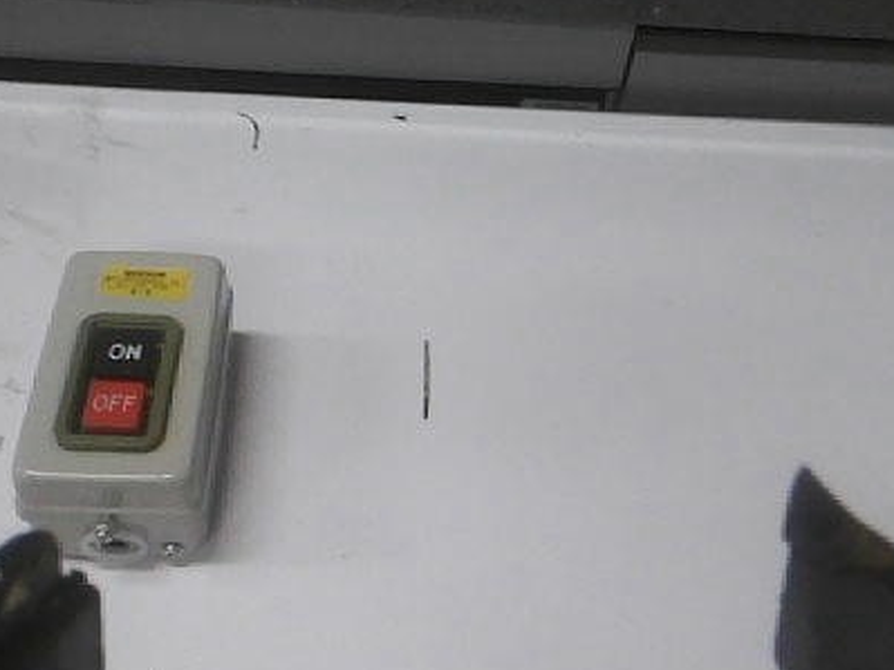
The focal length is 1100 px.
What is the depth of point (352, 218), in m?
0.48
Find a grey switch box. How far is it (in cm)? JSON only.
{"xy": [119, 440], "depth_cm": 33.6}
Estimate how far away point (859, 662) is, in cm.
9.6
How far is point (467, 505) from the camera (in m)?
0.39
